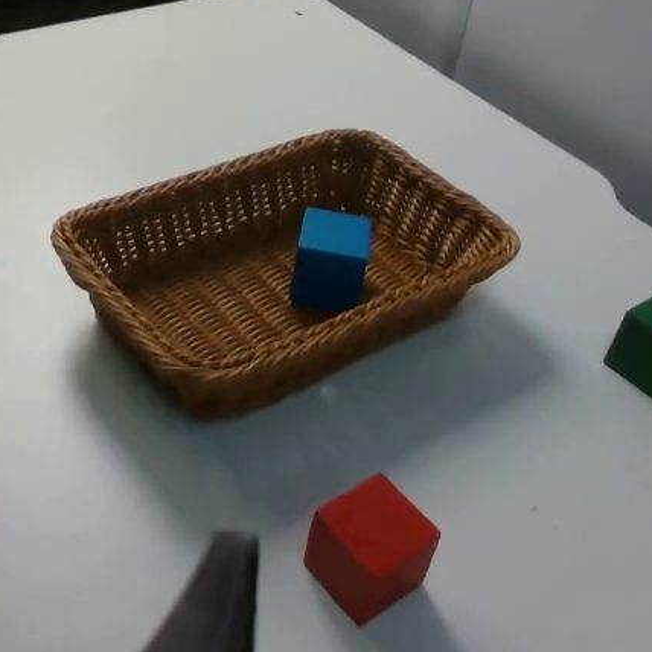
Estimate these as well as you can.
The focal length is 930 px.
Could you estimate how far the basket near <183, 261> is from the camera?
0.697 m.
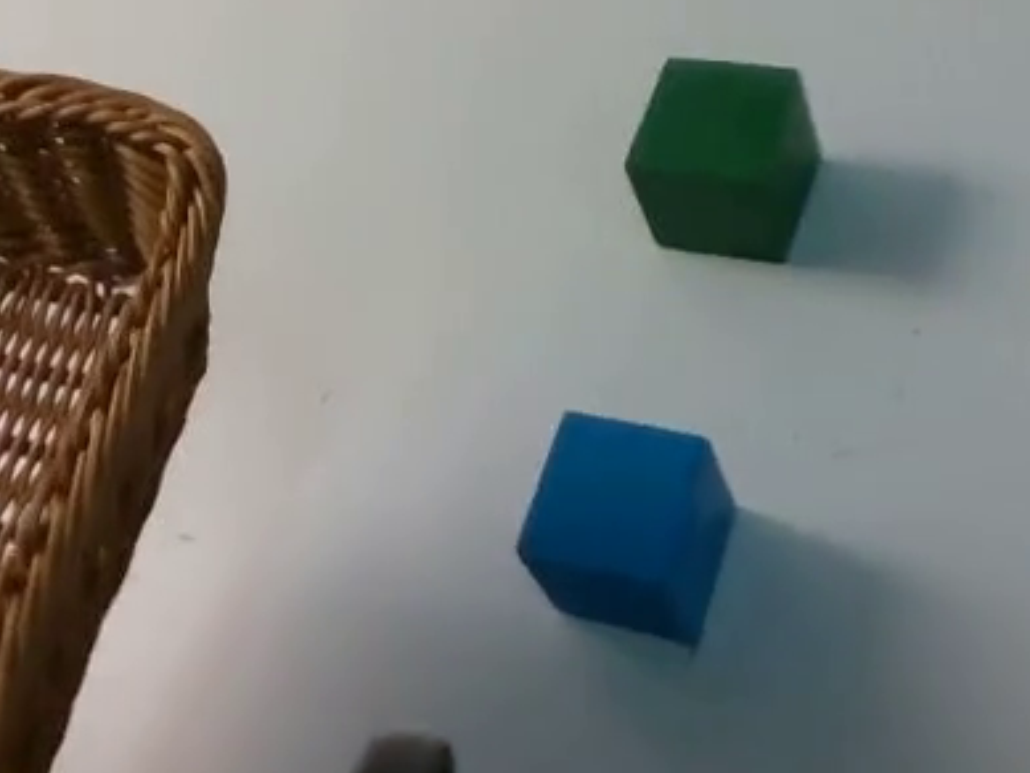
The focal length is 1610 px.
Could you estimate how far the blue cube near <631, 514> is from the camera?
0.485 m.
